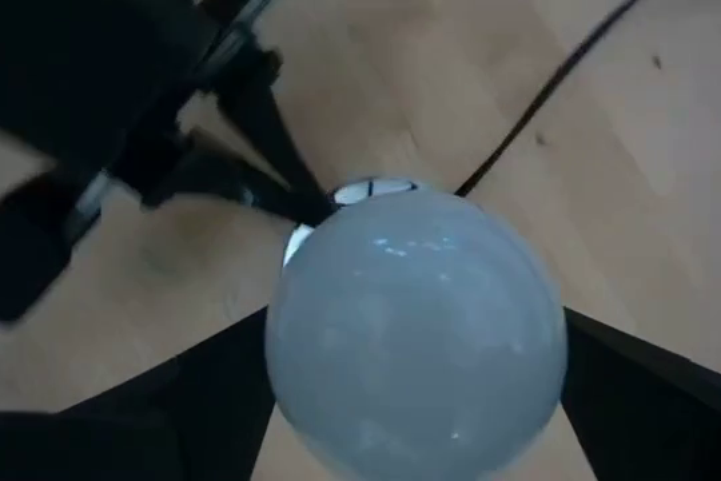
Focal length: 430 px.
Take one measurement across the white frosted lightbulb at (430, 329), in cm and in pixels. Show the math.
Real size ≈ 5.9 cm
Edges: (266, 329), (565, 329)
Size in pixels = 565 - 266 = 299 px
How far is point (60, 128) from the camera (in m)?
0.09
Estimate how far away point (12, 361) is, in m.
0.22
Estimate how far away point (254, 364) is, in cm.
8.3
